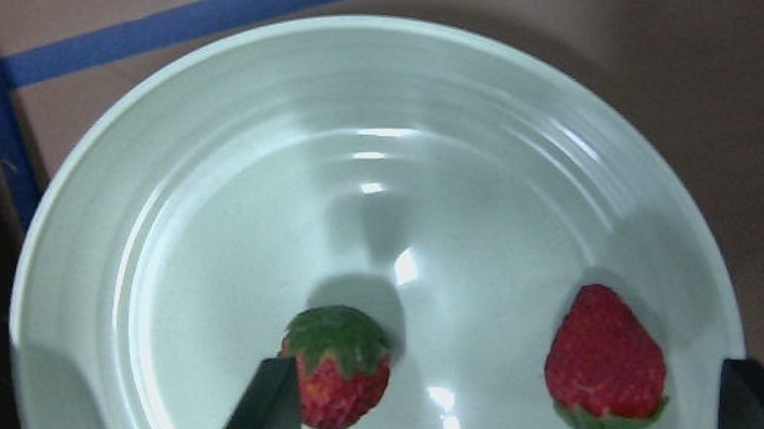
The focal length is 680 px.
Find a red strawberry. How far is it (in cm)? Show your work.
Location: (605, 367)
Endpoints: (554, 403), (646, 333)
Size in pixels = sqrt((646 - 554)^2 + (403 - 333)^2) = 116 px
Physical size ≈ 3.0 cm
Distance from the camera = focal length * physical size / size in pixels = 680 * 3.0 / 116 = 17.6 cm
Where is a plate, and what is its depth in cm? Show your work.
Location: (405, 170)
Endpoints: (22, 258), (723, 264)
Size in pixels = sqrt((723 - 22)^2 + (264 - 258)^2) = 701 px
Physical size ≈ 18.9 cm
Distance from the camera = focal length * physical size / size in pixels = 680 * 18.9 / 701 = 18.3 cm
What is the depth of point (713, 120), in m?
0.185
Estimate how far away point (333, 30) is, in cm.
17.0
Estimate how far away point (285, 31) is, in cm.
17.1
